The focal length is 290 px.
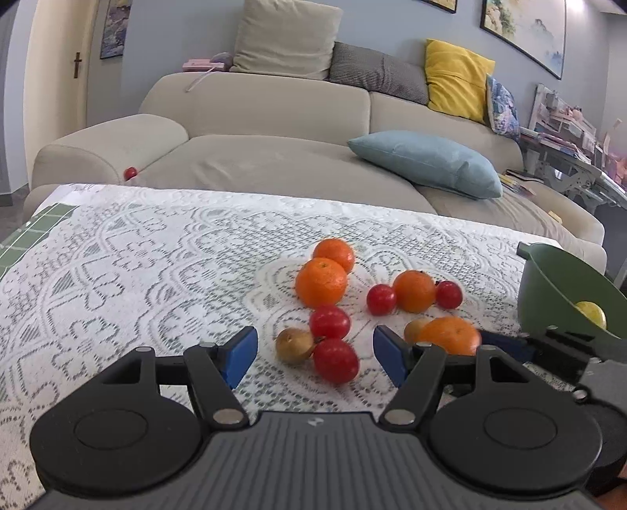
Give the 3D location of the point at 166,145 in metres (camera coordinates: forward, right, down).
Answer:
(0.786, -0.467, -0.365)

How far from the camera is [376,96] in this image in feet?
3.70

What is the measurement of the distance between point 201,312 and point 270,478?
0.21 metres

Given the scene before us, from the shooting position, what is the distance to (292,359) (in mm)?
192

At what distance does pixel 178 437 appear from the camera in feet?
0.16

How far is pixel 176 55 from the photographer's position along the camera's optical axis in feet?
3.28

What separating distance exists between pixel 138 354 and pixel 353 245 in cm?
32.0

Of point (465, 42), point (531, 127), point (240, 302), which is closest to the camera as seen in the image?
point (240, 302)

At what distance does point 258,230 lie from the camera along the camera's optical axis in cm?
37.3

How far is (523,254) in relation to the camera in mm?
254

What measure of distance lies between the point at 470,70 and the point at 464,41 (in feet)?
0.76

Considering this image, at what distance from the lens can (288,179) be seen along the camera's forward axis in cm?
58.2

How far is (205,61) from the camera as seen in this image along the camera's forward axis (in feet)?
3.31

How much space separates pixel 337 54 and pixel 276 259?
1.21 meters

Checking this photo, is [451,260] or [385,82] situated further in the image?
[385,82]

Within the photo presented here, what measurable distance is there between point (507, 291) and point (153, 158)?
0.85 meters

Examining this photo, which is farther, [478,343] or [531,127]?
[531,127]

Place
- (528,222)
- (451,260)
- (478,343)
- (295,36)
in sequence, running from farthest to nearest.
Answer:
(295,36) > (528,222) > (451,260) > (478,343)

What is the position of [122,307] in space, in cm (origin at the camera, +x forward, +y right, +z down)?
(21.4, -16.8, 4.0)

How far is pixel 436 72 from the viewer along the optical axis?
1118 millimetres

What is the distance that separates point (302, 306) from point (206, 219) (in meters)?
0.21

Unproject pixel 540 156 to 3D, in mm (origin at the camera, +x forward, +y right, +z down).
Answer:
(1293, 1369, -636)

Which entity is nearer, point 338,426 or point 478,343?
point 338,426
